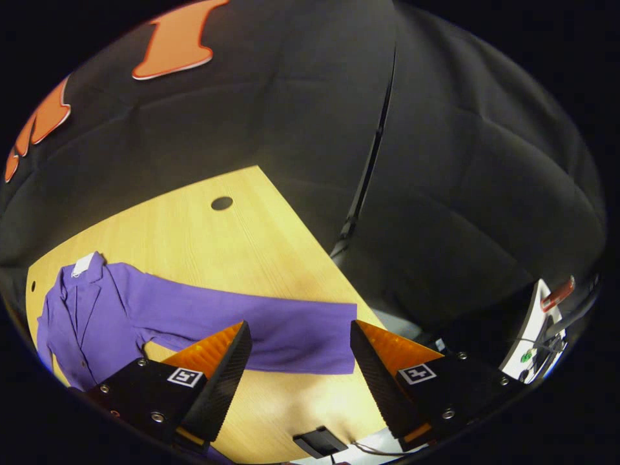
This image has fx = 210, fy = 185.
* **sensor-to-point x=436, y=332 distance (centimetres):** 75.1
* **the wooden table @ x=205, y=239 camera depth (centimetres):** 37.1
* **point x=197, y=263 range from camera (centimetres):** 32.7
